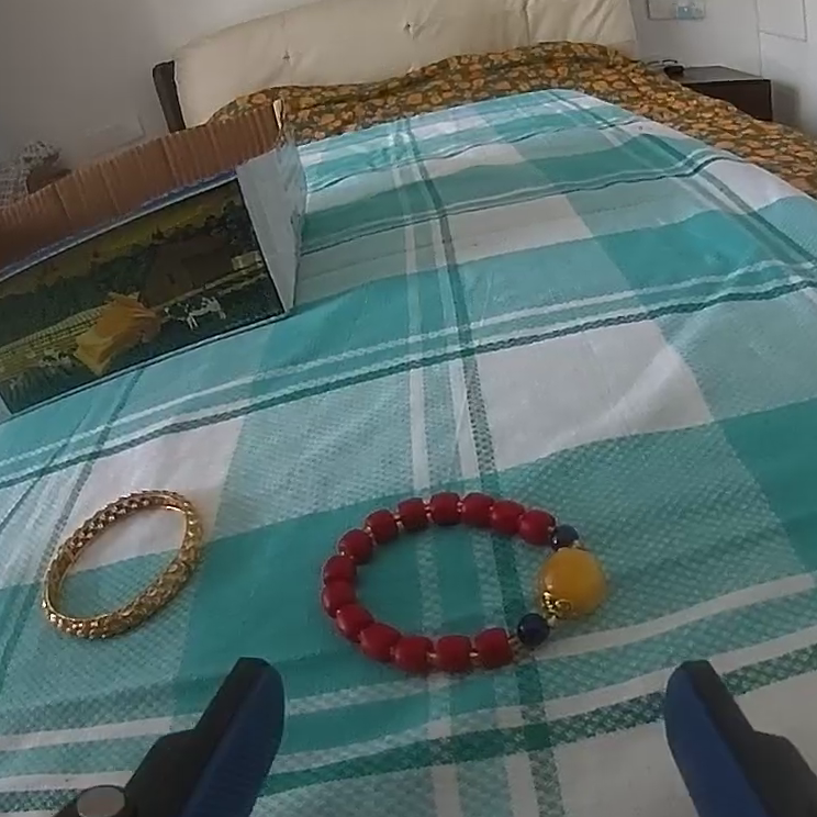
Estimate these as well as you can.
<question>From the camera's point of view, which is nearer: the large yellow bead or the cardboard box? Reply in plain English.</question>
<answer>The large yellow bead is in front.</answer>
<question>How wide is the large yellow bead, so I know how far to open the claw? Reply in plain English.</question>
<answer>About 0.017 m, judging by the image.</answer>
